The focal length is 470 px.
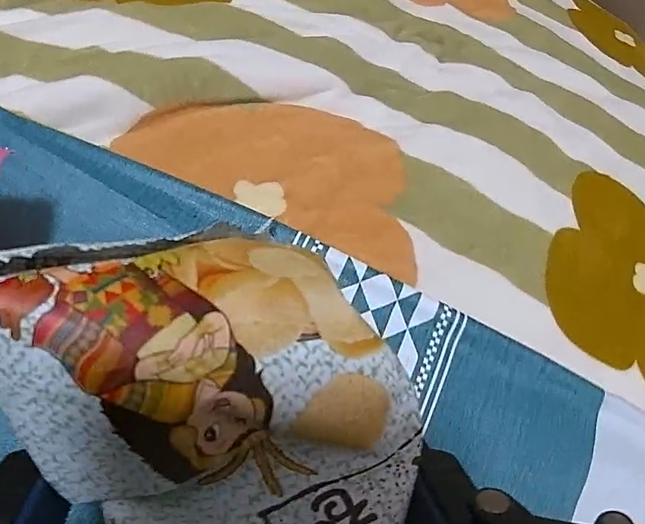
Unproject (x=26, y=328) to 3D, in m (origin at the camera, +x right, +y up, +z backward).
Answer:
(-0.048, -0.011, -0.065)

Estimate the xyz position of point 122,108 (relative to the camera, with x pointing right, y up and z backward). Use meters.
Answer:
(-0.180, 0.147, -0.393)

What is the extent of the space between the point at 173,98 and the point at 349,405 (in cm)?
39.5

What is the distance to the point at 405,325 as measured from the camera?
160 mm

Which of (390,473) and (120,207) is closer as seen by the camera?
(390,473)

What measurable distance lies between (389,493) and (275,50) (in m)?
0.470

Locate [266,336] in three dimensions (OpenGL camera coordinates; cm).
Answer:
(-1.0, -1.4, -8.4)

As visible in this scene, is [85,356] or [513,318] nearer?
[85,356]

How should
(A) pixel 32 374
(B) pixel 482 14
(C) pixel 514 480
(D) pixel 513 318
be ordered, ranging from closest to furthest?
(A) pixel 32 374
(C) pixel 514 480
(D) pixel 513 318
(B) pixel 482 14

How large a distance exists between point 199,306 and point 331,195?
327mm

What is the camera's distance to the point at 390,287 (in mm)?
164

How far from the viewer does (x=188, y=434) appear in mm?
76

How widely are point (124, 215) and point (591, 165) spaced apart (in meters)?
0.525

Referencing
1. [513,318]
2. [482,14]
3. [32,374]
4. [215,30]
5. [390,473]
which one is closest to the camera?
[32,374]

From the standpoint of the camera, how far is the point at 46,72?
0.397 meters

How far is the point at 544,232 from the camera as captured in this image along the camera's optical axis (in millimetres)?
426

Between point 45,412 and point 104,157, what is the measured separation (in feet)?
0.395

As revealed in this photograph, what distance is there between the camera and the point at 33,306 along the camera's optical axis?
0.066m

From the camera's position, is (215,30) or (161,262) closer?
(161,262)

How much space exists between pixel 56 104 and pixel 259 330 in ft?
1.369

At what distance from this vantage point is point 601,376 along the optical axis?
36.9cm

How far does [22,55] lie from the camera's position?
1.323 ft

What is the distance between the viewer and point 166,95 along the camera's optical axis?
1.334 feet
